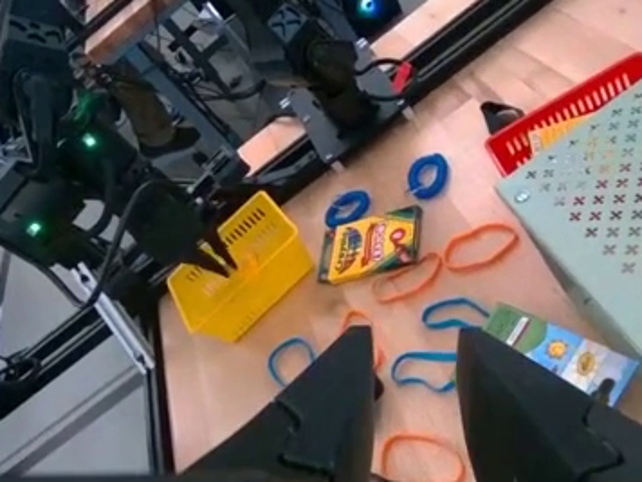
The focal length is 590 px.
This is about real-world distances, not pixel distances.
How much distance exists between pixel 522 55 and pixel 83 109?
0.463 m

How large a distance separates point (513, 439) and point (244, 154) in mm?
834

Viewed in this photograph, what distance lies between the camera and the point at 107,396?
2171mm

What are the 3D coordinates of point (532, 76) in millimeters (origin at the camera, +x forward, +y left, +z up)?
(622, -230, 178)

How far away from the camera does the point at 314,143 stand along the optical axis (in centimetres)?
73.4

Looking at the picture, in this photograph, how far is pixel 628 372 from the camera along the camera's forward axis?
1.189 feet

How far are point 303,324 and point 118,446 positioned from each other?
1619mm

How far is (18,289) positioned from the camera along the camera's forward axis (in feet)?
10.192

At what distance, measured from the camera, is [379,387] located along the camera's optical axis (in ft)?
1.632

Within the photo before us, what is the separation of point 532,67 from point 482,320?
31.3cm

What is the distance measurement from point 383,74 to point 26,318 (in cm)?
264.1

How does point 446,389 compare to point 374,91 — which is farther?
point 374,91

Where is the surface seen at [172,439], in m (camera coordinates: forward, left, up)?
(0.617, 0.153, -0.206)

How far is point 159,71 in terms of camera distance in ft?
6.561

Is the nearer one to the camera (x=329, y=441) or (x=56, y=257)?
(x=329, y=441)

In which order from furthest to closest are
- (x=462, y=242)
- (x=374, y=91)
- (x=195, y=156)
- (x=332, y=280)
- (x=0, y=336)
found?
(x=0, y=336)
(x=195, y=156)
(x=374, y=91)
(x=332, y=280)
(x=462, y=242)

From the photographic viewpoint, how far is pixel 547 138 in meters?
0.496

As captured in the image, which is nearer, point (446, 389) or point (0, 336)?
point (446, 389)

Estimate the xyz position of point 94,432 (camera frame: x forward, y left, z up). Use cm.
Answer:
(208.2, 78.2, -66.5)

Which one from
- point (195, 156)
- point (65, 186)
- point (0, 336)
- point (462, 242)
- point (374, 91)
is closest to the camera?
point (65, 186)

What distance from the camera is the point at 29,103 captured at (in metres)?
0.463

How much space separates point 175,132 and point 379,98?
6.587 ft

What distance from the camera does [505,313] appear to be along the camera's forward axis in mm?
441
